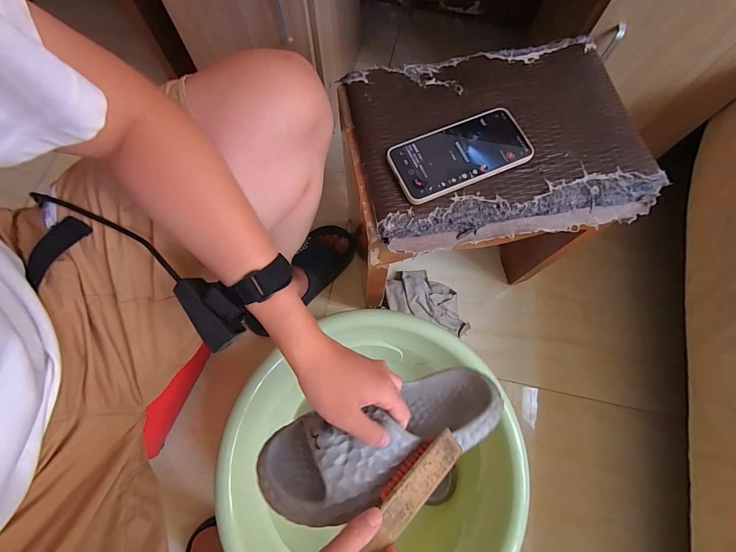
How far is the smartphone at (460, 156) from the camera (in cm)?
40.9
